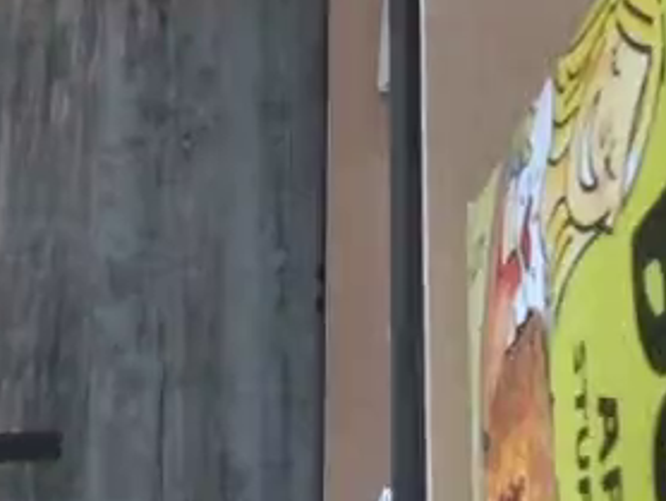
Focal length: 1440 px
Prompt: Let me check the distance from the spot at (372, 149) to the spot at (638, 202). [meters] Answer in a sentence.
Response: The 3D distance between the spot at (372, 149) and the spot at (638, 202) comes to 0.840 meters.

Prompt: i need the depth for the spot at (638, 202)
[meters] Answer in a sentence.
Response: The distance from the camera to the spot at (638, 202) is 0.171 meters.

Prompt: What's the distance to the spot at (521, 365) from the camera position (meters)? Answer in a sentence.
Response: The spot at (521, 365) has a depth from the camera of 0.228 meters.

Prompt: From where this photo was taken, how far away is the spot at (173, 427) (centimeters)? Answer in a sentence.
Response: The distance between the lens and the spot at (173, 427) is 101.6 centimeters.

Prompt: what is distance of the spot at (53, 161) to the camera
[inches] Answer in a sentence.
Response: The distance from the camera to the spot at (53, 161) is 42.1 inches.

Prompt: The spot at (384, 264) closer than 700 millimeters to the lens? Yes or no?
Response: No

